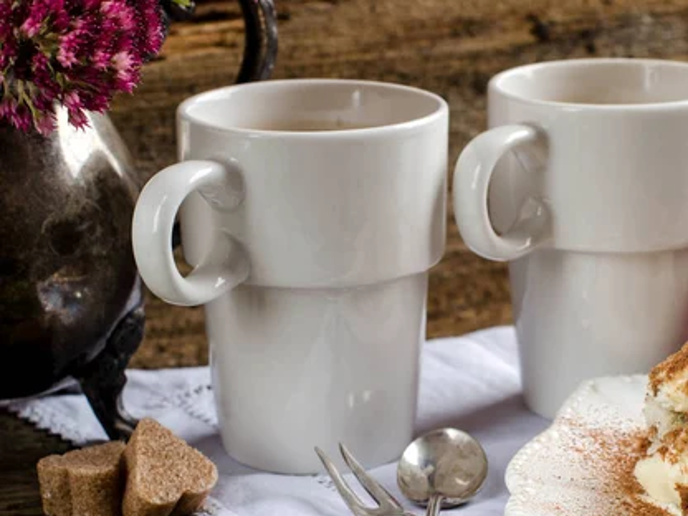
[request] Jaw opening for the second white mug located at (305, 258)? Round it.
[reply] 10 centimetres.
